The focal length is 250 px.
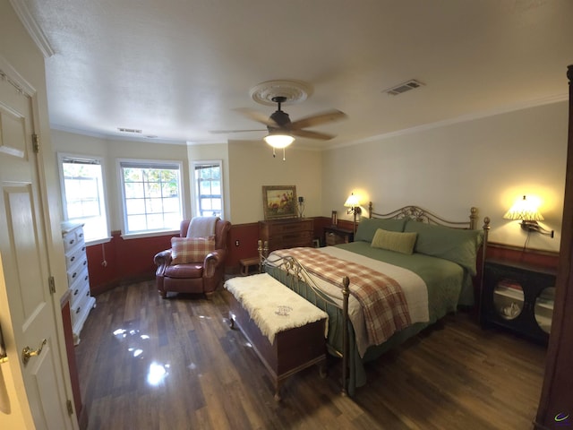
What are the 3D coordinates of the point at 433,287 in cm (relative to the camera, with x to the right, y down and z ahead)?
(153, 75, 255)

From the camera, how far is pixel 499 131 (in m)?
2.89

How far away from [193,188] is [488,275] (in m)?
4.73

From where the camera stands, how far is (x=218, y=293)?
3.96 meters

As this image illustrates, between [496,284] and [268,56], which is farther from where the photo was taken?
[496,284]

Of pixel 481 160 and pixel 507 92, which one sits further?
pixel 481 160

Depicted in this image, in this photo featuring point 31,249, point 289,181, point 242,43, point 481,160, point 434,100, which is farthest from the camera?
point 289,181

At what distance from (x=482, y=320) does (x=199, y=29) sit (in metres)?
3.84

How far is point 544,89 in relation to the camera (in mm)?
2289

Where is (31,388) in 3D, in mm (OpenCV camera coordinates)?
(-1121, 762, 1079)

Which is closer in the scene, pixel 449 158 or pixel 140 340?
pixel 140 340

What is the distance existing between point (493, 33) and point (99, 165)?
4.92 m

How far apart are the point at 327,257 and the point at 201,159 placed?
10.1 ft

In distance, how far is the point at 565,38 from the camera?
4.85ft

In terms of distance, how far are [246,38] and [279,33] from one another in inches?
7.8

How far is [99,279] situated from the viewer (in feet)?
12.8

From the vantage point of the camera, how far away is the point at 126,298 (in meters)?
3.73

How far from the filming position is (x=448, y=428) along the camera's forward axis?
1.71m

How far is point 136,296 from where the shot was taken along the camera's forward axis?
3.79m

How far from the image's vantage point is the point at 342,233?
4738 mm

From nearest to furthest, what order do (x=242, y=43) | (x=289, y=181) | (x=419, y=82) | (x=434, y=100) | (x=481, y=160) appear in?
(x=242, y=43)
(x=419, y=82)
(x=434, y=100)
(x=481, y=160)
(x=289, y=181)

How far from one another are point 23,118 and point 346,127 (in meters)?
3.36

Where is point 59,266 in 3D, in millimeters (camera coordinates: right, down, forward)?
(-1508, 342, 1629)
